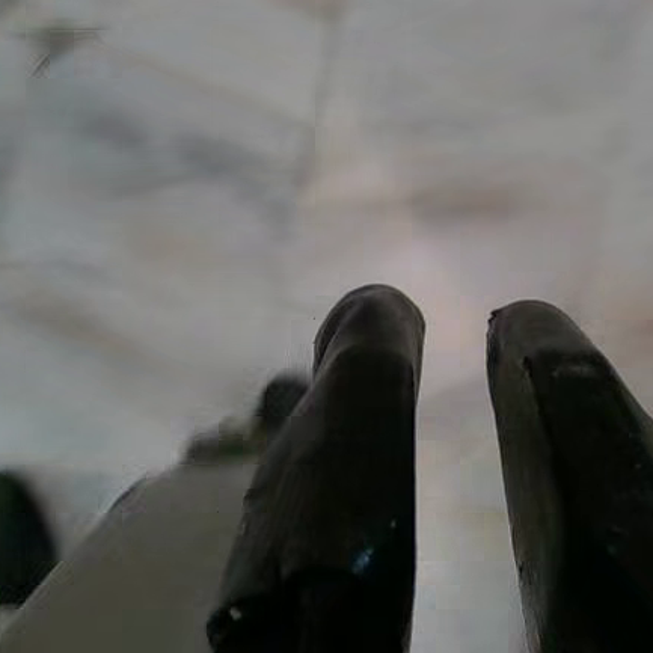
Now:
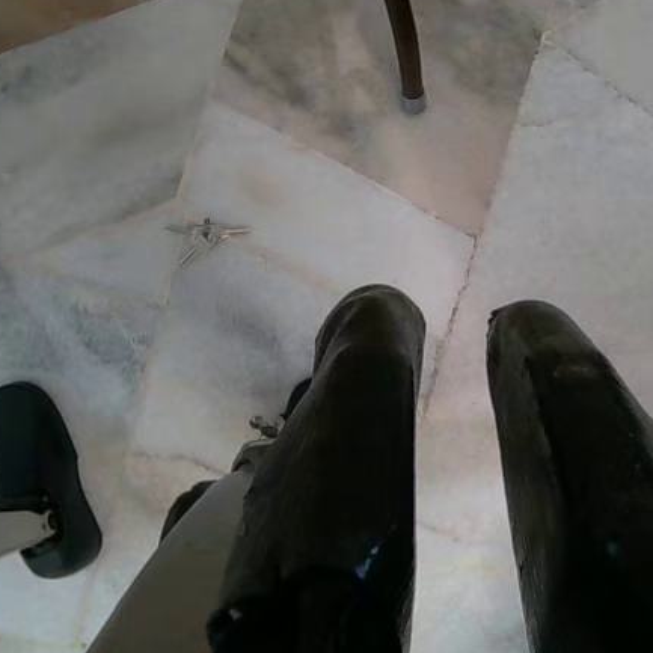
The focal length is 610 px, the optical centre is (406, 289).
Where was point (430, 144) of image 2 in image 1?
out of view
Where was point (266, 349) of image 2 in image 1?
[133, 146]
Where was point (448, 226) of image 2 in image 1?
[303, 10]
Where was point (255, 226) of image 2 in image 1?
[108, 26]
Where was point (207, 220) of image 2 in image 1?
[57, 24]
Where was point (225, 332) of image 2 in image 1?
[89, 133]
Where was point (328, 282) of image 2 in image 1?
[188, 75]
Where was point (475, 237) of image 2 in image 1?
[332, 18]
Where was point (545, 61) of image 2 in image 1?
out of view
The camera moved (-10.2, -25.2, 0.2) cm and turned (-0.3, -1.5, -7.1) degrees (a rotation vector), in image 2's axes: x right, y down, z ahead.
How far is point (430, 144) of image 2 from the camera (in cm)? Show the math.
In image 1: out of view, so can't triangulate
Estimated depth ≈ 66.5 cm
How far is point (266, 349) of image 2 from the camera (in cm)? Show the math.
In image 1: (133, 146)
Lens distortion: small
Corrected for the turn = (133, 146) rotated by (0.3, 1.5, 7.1) degrees = (171, 113)
Parallax in y = 113 - 349 = -236 px
Pixels from centre = 113 - 289 = -176 px
Depth = (focal length · move down - pixels from centre · move ahead) / parallax = (610 · (-25.2) - (-176) · 0.2) / (-236) = (-15372 - (-35.2)) / (-236) = -15336.8 / (-236) = 65.0 cm
